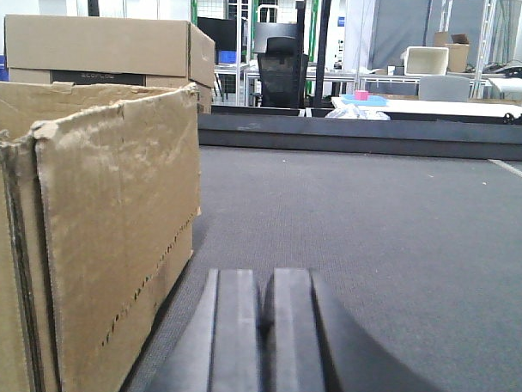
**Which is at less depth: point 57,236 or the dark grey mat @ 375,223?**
Point 57,236 is closer.

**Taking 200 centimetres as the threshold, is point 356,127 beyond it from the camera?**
No.

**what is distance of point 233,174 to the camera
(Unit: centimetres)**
Roughly 83.6 centimetres.

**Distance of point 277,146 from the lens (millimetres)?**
It's roughly 1064 millimetres from the lens.

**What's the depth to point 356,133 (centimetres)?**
Roughly 104.1 centimetres from the viewpoint.

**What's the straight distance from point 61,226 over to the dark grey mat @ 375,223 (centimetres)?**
Looks like 48.4 centimetres.

